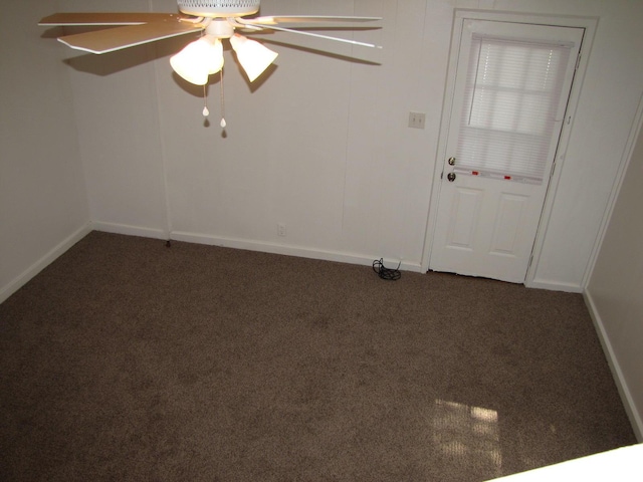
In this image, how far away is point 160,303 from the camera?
433 centimetres

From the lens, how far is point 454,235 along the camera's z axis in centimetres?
472

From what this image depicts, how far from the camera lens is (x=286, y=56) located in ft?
14.2

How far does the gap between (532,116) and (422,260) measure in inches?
58.1

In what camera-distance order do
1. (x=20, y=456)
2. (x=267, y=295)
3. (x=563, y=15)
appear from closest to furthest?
(x=20, y=456) < (x=563, y=15) < (x=267, y=295)

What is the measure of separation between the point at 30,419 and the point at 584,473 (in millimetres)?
3329

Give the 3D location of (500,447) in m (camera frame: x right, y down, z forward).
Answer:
(1.04, 1.20, 3.23)

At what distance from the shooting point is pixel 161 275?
4.68 meters

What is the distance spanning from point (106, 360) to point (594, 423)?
314 cm

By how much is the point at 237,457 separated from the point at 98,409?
93 centimetres

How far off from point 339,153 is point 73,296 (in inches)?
94.4

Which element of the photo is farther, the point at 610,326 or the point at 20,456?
the point at 610,326

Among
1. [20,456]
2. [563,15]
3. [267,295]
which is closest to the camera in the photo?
[20,456]

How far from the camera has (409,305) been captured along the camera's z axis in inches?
174

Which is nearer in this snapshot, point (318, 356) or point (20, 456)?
point (20, 456)

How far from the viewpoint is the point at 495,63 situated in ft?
13.2

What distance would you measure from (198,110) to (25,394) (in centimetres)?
251

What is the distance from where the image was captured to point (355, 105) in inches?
173

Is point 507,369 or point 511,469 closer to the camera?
point 511,469

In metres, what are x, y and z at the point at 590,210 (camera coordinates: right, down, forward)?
(2.10, -0.24, 4.34)

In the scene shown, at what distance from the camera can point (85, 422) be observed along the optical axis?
10.7 ft

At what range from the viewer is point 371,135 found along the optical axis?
14.6ft

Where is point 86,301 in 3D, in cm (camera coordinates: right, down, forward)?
(-181, 47, 430)
